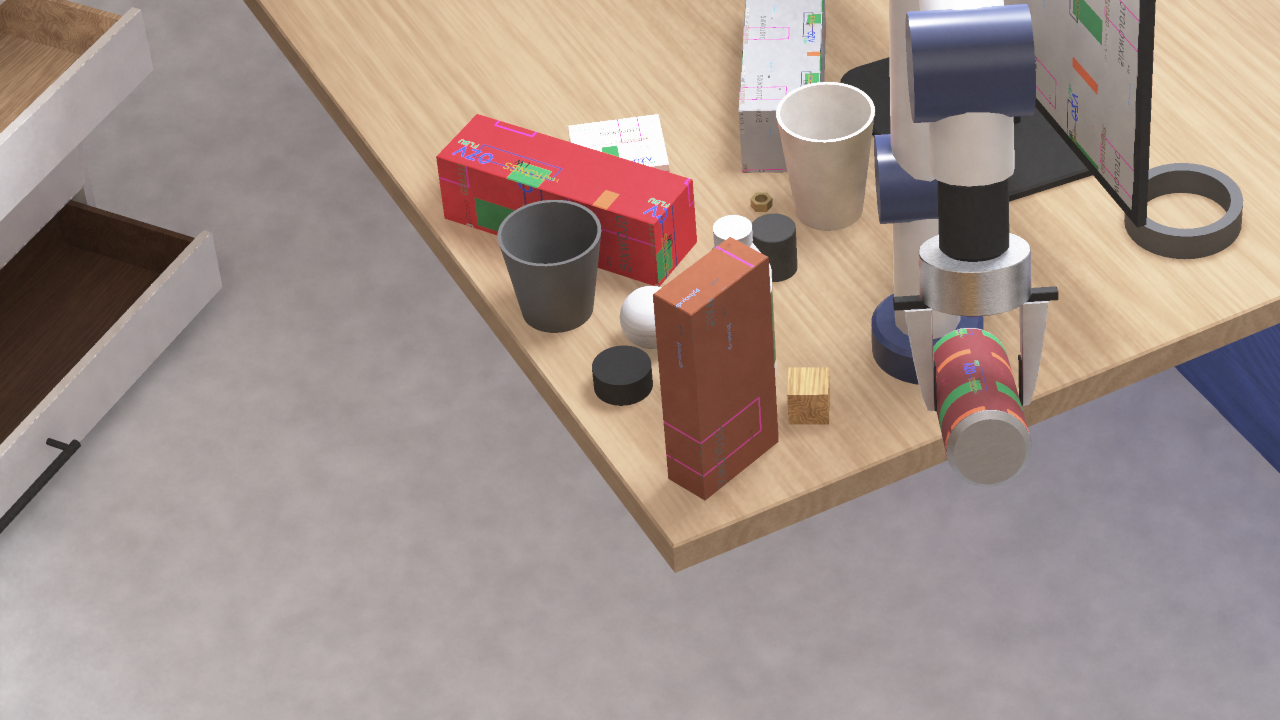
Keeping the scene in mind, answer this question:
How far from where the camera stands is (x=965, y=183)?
6.756 ft

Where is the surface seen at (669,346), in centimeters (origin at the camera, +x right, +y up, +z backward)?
(2.2, 1.0, -249.0)

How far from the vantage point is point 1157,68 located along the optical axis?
2.938 m

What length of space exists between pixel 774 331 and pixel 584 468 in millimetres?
970

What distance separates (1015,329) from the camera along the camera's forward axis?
8.842 ft

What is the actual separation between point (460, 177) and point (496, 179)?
0.038 m

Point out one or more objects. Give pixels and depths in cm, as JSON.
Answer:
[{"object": "box", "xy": [776, 72], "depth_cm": 285.9}, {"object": "cup", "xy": [552, 262], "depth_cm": 275.7}]

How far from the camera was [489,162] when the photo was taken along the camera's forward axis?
2.792m

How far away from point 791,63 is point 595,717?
77.7cm

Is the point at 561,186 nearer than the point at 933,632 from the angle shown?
Yes

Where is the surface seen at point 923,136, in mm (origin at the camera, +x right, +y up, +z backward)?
(210, 166, -2498)

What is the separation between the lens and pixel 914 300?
2114mm

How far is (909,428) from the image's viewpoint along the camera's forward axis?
2.617 meters

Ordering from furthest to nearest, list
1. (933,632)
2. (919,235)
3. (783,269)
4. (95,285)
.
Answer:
(95,285), (933,632), (783,269), (919,235)

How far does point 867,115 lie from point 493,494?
0.937 m

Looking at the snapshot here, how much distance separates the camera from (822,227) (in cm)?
280.1

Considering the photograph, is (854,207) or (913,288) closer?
(913,288)

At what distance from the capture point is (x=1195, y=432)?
3.570 metres
